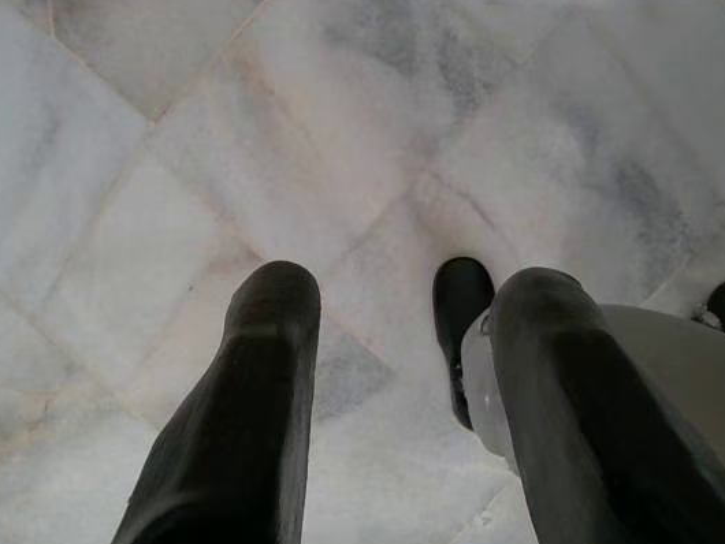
### How far off is the point at x=591, y=166 from whoever took this picture (centimetres)?
roughly 60.9 centimeters

### What depth does the camera see the point at x=96, y=252 at (centimetres)?
roughly 67.1 centimeters

### How far off is the point at x=219, y=104 from whoever took this picture (centimetres)?
roughly 64.5 centimeters

### Checking: how far is the point at x=385, y=7 from my camera right now (centimetres)?
roughly 62.3 centimeters

### depth from camera for the point at x=86, y=351
[centimetres]
roughly 68.0 centimeters

### Compute the depth of the point at x=339, y=492 in camera coordinates. [centimetres]
roughly 65.5 centimeters

### What's the camera depth reading for the point at x=252, y=200 (centimetres)?
roughly 64.7 centimeters

